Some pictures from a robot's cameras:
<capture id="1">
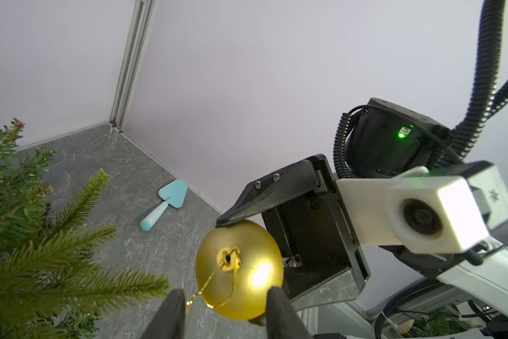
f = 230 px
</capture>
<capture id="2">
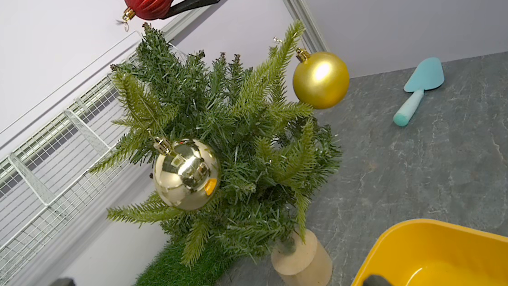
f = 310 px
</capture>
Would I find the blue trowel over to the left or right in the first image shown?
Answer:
left
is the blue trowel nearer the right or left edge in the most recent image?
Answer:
right
